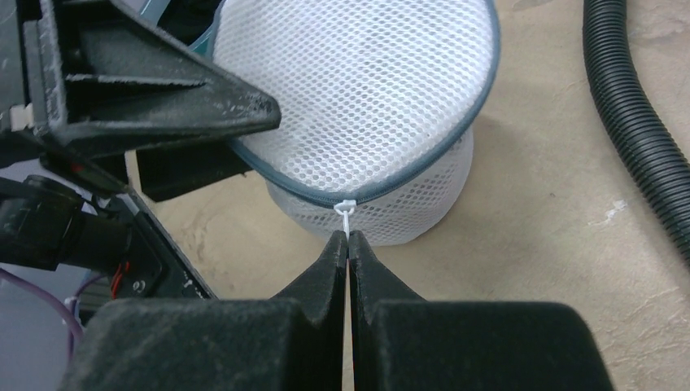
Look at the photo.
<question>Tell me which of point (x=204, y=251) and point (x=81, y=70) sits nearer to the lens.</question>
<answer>Point (x=81, y=70)</answer>
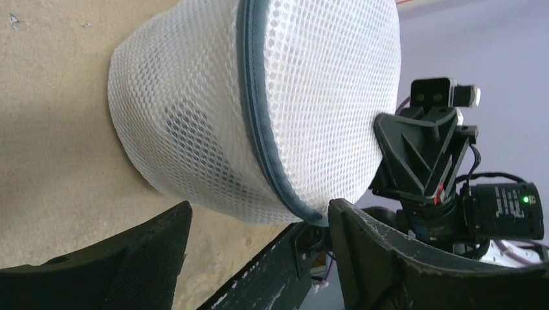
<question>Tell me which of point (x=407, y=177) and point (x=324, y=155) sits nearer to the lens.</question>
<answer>Point (x=324, y=155)</answer>
